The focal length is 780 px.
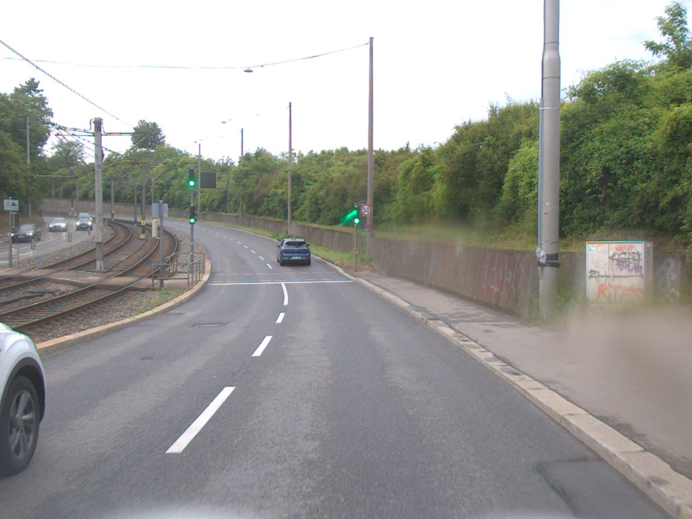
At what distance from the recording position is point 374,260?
41609mm

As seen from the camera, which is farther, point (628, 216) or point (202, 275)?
point (202, 275)

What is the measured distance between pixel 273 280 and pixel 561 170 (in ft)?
59.8

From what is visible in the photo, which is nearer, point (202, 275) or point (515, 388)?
point (515, 388)

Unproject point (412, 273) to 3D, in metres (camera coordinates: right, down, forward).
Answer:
(2.76, 0.55, 32.21)

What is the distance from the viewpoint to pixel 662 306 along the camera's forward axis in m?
14.4

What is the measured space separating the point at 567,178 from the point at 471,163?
860cm

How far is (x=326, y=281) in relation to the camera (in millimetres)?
32867

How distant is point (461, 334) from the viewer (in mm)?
13602

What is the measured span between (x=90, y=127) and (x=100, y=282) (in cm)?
1044

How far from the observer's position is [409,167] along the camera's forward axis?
41704 millimetres

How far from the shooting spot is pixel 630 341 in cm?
1173

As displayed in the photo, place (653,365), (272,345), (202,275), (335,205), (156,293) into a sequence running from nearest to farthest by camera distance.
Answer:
(653,365), (272,345), (156,293), (202,275), (335,205)

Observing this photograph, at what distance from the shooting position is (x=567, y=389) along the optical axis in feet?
26.5

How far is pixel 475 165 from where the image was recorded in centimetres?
2618

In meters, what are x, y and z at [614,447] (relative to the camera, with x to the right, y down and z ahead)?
(2.02, 1.35, 5.80)

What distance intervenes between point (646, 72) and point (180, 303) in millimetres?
14722

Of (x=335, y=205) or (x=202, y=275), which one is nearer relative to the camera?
(x=202, y=275)

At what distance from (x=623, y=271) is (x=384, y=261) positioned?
2492 centimetres

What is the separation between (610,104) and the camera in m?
17.4

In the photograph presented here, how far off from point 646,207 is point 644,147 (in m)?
1.28

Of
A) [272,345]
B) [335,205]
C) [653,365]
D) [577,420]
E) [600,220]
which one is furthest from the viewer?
[335,205]

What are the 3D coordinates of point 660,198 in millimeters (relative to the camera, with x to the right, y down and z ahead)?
(6619, -1223, 16158)
